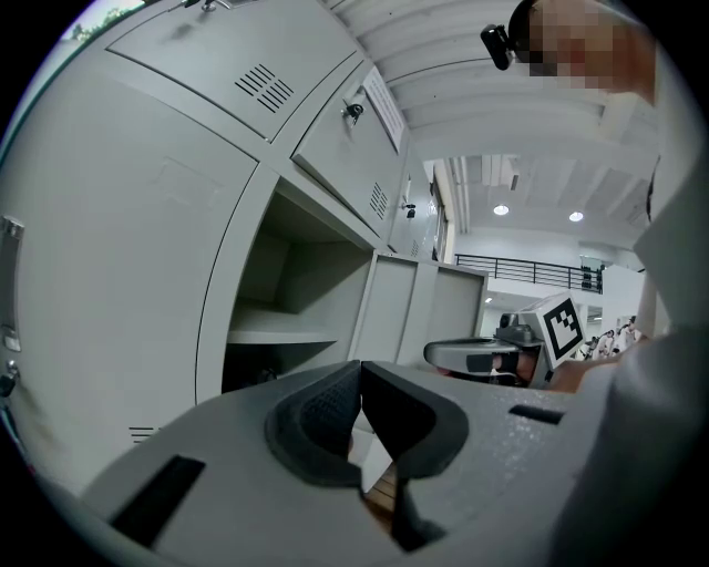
Which is closer to where the photo was taken from, the spot at (229, 207) or the spot at (355, 323)?
the spot at (229, 207)

The spot at (229, 207) is how far from the spot at (370, 311), in meters?
0.309 m

Now find how far the spot at (481, 302) is from the spot at (500, 239). Measure in meters.
7.293 m

